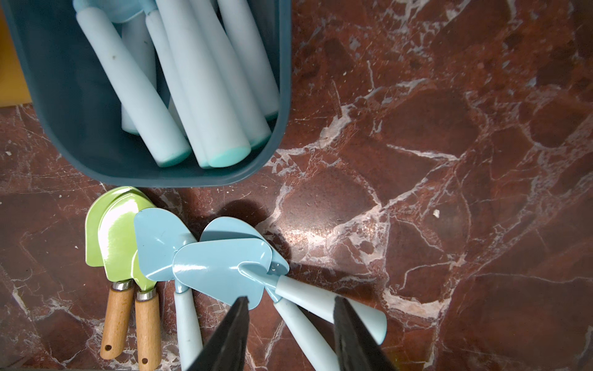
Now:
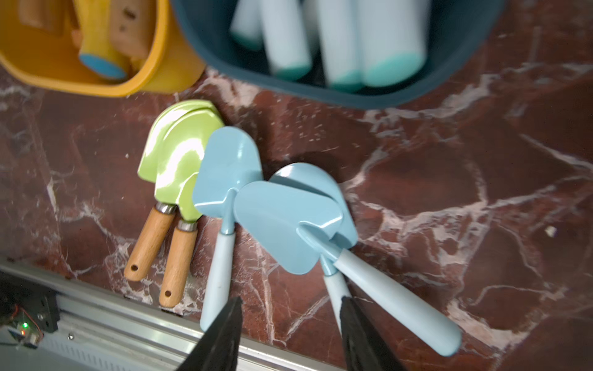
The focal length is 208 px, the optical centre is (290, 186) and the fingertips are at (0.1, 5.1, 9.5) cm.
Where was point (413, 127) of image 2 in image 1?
[303, 160]
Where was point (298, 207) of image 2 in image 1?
[232, 253]
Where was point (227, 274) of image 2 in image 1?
[193, 327]
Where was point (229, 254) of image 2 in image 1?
[189, 309]
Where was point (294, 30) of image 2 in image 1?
[164, 128]
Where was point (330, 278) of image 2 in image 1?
[278, 303]
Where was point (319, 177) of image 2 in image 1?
[240, 225]
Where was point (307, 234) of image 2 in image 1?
[247, 272]
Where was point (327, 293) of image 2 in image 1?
[281, 316]
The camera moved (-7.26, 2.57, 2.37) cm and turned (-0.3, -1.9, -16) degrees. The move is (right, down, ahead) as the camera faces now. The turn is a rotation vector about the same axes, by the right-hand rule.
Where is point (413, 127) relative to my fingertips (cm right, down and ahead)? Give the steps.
Match in image 1: (303, 160)
Lens distortion: small
Corrected for the turn = (303, 160) rotated by (0.3, 1.9, 16) degrees = (317, 164)
Shift in x = 317 - 413 = -96 px
Pixels from centre = 317 - 290 = 27 px
Depth = (focal length · move right - pixels from centre · move ahead) / shift = (208 · (-7.26) - 27 · 2.37) / (-96) = (-1510.08 - 63.99) / (-96) = -1574.07 / (-96) = 16.4 cm
Right of the camera ≈ 9.7 cm
Down from the camera ≈ -4.3 cm
Offset = (right, down, depth) - fingertips = (9.7, -4.3, 16.4) - (0.1, 5.1, 9.5) = (9.6, -9.4, 6.9) cm
Would the fingertips close on that exact spot? no
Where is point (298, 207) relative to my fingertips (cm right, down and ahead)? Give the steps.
Match in image 1: (232, 253)
Lens distortion: small
Corrected for the turn = (232, 253) rotated by (0.3, 1.9, 16) degrees = (224, 234)
Shift in x = 224 - 298 = -74 px
Pixels from centre = 224 - 290 = -66 px
Depth = (focal length · move right - pixels from centre · move ahead) / shift = (208 · (-7.26) - (-66) · 2.37) / (-74) = (-1510.08 - (-156.42)) / (-74) = -1353.66 / (-74) = 18.3 cm
Right of the camera ≈ 0.6 cm
Down from the camera ≈ 1.7 cm
Offset = (right, down, depth) - fingertips = (0.6, 1.7, 18.3) - (0.1, 5.1, 9.5) = (0.5, -3.4, 8.8) cm
Would the fingertips close on that exact spot? no
